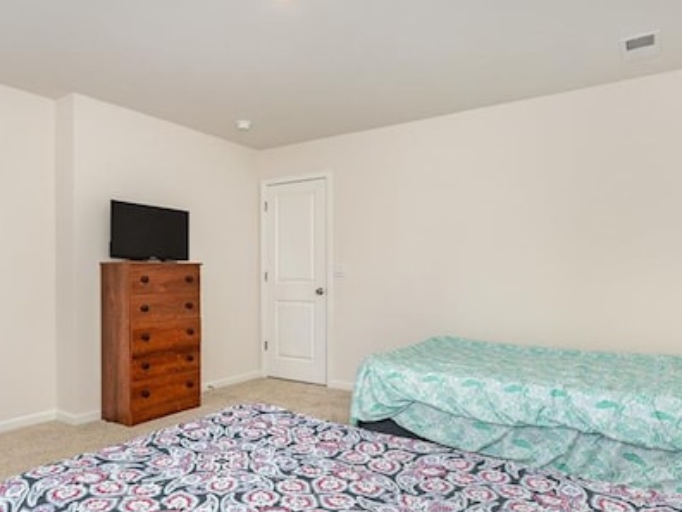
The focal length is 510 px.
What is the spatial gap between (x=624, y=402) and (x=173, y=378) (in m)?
3.12

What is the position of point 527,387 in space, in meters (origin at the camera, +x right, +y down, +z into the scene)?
(0.97, 0.69, 2.64)

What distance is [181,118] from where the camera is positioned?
4.34 m

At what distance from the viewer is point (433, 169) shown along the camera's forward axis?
4417 millimetres

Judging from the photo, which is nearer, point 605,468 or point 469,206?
point 605,468

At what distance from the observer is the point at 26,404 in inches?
144

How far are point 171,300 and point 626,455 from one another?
3208 millimetres

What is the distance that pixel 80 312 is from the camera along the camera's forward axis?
3.75 m

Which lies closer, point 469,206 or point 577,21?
point 577,21

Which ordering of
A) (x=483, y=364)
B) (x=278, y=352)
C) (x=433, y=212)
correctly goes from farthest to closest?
(x=278, y=352), (x=433, y=212), (x=483, y=364)

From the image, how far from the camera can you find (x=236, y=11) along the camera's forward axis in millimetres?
2622

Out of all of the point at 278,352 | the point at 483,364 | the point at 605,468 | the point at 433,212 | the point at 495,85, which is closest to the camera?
the point at 605,468

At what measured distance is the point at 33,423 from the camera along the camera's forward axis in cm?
367

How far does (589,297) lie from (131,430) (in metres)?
3.45

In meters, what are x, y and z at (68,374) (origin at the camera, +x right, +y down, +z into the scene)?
(-2.08, 0.91, 3.76)

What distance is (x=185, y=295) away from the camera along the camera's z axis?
4134 mm

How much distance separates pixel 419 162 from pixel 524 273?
131 cm

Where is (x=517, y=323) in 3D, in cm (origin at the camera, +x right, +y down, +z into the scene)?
(138, 54, 398)

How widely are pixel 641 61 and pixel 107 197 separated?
386cm

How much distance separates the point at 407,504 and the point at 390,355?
2.03 metres

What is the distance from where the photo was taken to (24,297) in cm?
369

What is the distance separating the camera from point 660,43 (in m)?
3.06

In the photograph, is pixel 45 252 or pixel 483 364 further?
pixel 45 252
